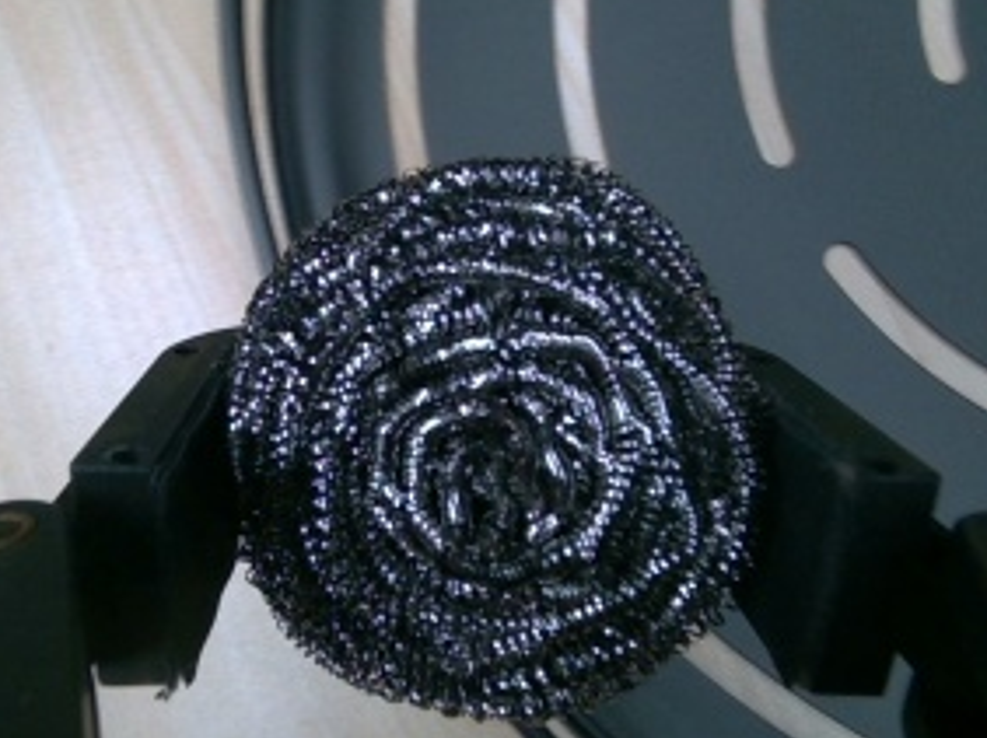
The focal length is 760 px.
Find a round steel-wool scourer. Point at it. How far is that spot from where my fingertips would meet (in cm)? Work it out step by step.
Where the fingertips would meet: at (447, 369), depth: about 11.2 cm
Round steel-wool scourer: at (495, 396), depth: about 6.2 cm
Ahead = object depth - fingertip depth = 6.2 - 11.2 = -5.0 cm
Right of the fingertips: about 0.0 cm
Down from the fingertips: about -0.1 cm
Distance = sqrt(ahead^2 + right^2 + down^2) = sqrt((-5.0)^2 + 0.0^2 + (-0.1)^2) = 5.0 cm
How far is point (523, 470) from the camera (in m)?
0.062
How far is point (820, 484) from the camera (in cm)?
6.7
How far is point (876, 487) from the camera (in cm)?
6.4
